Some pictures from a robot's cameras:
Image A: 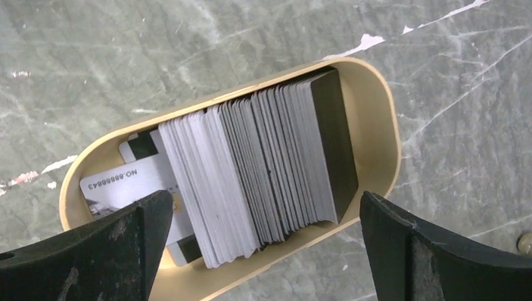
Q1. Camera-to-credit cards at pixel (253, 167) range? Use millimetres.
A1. Approx. 177 mm.

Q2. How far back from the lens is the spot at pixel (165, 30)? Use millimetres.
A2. Approx. 189 mm.

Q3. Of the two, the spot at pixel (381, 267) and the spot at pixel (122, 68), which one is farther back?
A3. The spot at pixel (122, 68).

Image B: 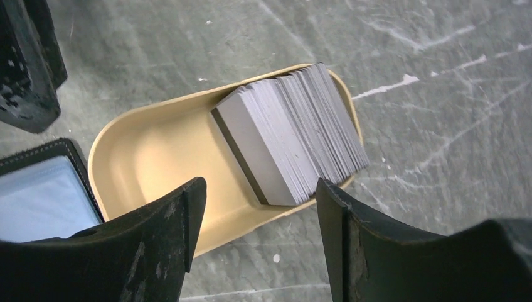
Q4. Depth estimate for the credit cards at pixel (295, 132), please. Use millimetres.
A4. Approx. 185 mm.

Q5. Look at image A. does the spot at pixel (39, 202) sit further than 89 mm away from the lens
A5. Yep.

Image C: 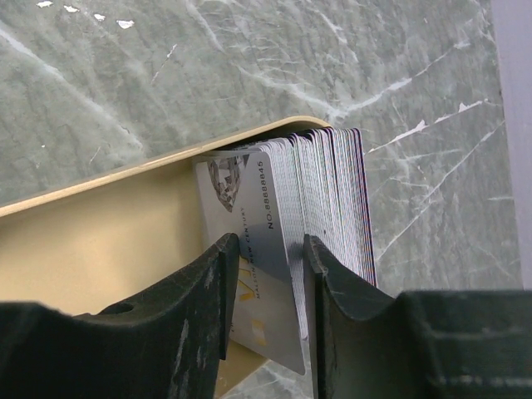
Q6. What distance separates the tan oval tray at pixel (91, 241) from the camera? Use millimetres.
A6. Approx. 158 mm.

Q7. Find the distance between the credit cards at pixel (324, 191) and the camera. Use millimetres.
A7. Approx. 152 mm.

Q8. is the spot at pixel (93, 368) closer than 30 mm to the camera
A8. Nope.

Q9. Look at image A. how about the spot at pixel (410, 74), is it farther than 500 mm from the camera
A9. Nope.

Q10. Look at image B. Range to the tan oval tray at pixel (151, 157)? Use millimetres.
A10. Approx. 209 mm.

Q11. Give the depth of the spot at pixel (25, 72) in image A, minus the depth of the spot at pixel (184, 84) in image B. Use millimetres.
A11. -48 mm.

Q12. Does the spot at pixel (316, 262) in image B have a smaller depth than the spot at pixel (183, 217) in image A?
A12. Nope.

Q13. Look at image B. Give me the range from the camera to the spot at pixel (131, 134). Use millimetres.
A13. Approx. 204 mm.

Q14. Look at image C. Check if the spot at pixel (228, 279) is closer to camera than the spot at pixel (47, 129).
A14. Yep.

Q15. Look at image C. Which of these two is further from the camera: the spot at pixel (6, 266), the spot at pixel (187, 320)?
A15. The spot at pixel (6, 266).

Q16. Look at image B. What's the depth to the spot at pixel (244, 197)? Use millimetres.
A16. Approx. 227 mm.

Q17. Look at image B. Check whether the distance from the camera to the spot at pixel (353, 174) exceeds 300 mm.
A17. Nope.

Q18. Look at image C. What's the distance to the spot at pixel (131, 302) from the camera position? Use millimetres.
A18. Approx. 81 mm.

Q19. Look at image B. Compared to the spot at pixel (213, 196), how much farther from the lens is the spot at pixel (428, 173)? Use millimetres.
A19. Approx. 80 mm.

